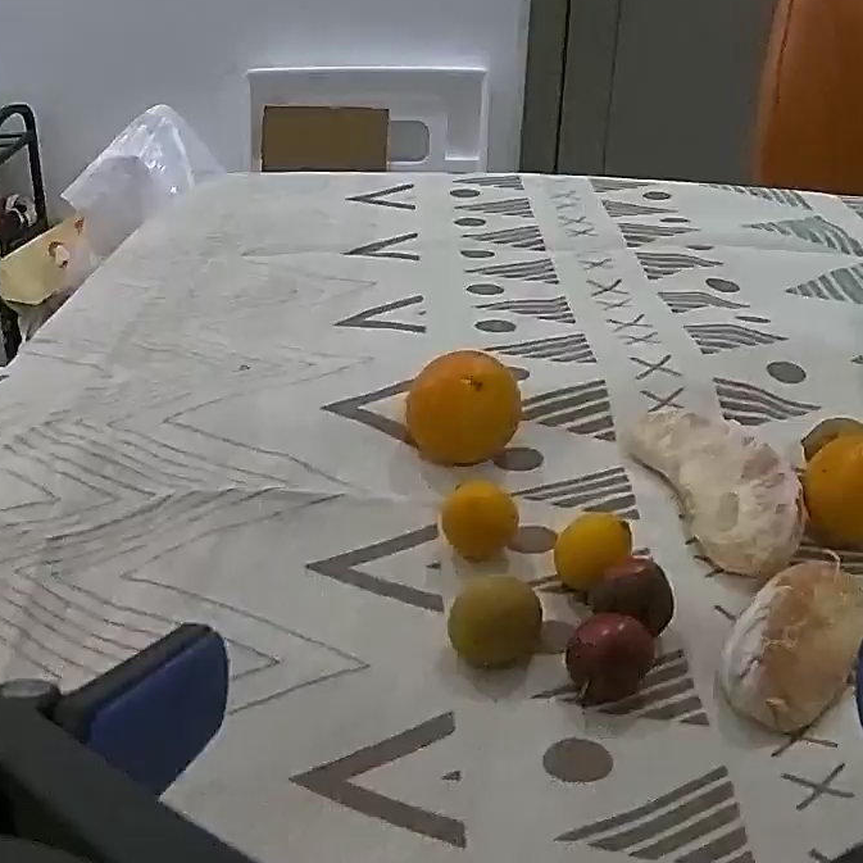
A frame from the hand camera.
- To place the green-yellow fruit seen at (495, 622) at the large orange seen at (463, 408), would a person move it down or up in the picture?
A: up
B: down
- A: up
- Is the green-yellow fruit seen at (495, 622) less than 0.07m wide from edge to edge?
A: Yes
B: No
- A: Yes
